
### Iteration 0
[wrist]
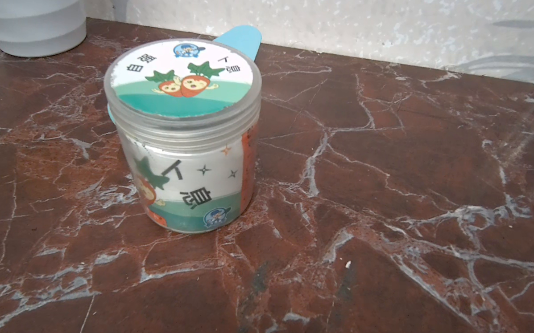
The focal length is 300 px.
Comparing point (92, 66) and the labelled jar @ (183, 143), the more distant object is point (92, 66).

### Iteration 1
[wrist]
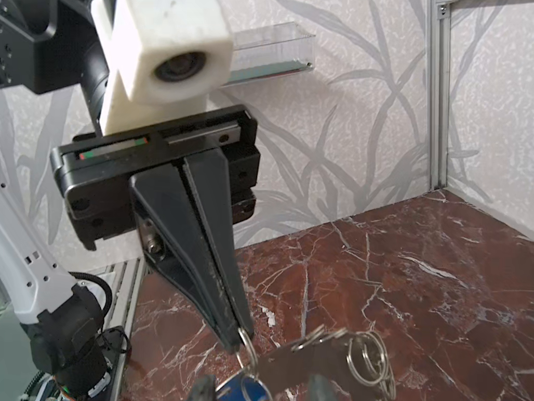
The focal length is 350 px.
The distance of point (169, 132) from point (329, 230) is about 62.1 cm.
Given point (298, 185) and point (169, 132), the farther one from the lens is point (298, 185).
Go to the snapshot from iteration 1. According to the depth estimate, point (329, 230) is 76.1 cm from the camera.
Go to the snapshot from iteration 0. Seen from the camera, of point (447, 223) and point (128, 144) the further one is point (447, 223).

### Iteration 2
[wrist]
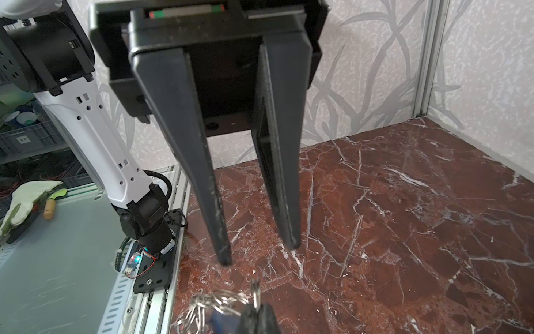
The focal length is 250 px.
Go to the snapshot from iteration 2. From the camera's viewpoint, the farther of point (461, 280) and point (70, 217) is point (70, 217).

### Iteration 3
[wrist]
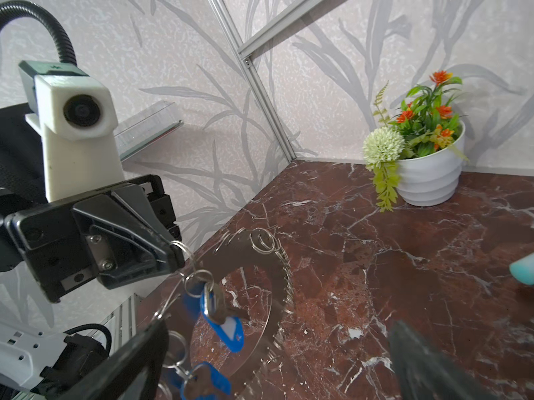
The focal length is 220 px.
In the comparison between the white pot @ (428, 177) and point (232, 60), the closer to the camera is the white pot @ (428, 177).
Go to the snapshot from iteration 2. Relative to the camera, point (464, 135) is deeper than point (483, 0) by 9.5 cm.
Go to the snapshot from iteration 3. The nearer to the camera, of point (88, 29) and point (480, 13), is point (480, 13).
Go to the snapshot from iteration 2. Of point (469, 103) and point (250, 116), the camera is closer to point (250, 116).
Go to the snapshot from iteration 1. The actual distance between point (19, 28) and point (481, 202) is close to 84.1 cm.
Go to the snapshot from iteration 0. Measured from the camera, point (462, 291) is 18.7 cm away.
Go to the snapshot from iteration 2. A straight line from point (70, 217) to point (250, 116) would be 76.5 cm long.
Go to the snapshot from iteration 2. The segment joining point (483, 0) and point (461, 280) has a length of 55.3 cm.
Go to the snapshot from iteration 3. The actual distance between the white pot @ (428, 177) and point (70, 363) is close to 66.2 cm.
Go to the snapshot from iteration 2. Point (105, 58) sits 10.3 cm from the camera.
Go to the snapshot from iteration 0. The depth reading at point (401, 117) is 30.8 cm.
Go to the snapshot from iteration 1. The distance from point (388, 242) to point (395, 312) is 17.3 cm.
